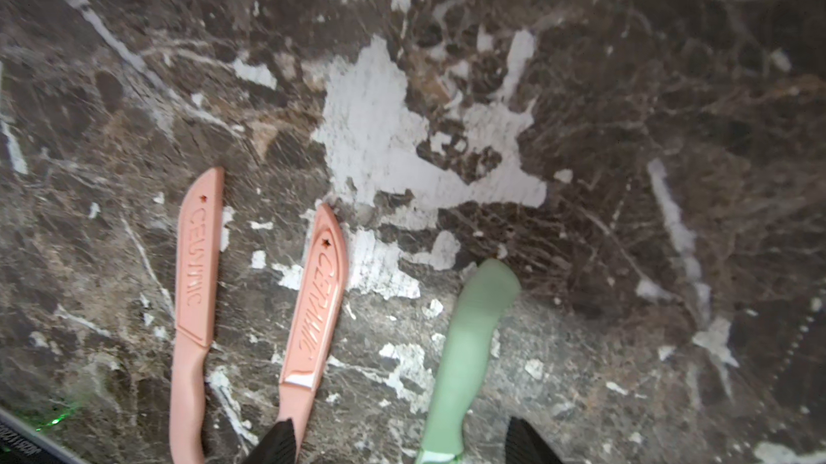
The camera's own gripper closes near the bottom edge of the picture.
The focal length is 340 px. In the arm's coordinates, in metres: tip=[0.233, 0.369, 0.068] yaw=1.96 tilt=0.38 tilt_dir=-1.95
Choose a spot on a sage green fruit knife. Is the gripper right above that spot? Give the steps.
Sage green fruit knife: pixel (490, 290)
Spot straight below the gripper: (436, 344)
Gap right in the picture ≈ 0.021 m
Gap up in the picture ≈ 0.026 m
Picture right, in the arm's axes = (cos(yaw), sin(yaw)) = (cos(1.96), sin(1.96)) = (-0.379, 0.925)
Picture up, in the arm's axes = (-sin(yaw), cos(yaw)) = (-0.925, -0.379)
Move = gap right · picture right + gap up · picture up = 0.021 · (-0.379, 0.925) + 0.026 · (-0.925, -0.379) = (-0.032, 0.010) m
Target = tip + move = (0.233, 0.369) + (-0.032, 0.010) = (0.201, 0.379) m
Length of the move = √((-0.032)² + 0.010²) = 0.034 m
Lined up (within 0.02 m)? 0.034 ≥ 0.02, so no
